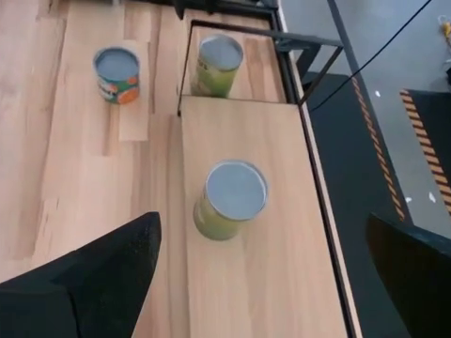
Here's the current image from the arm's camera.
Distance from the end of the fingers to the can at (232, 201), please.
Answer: about 209mm
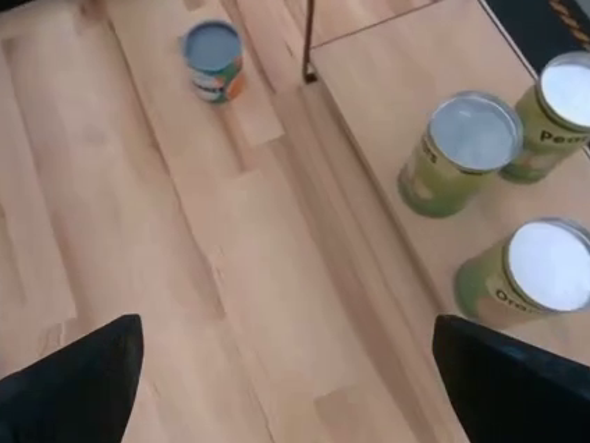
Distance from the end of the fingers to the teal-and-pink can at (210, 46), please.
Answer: about 446mm
